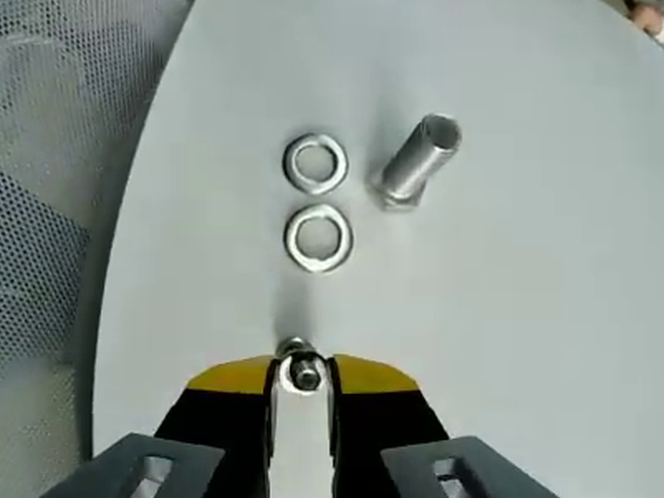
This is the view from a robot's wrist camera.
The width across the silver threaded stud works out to 0.7 inches.
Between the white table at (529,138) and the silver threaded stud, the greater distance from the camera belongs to the white table.
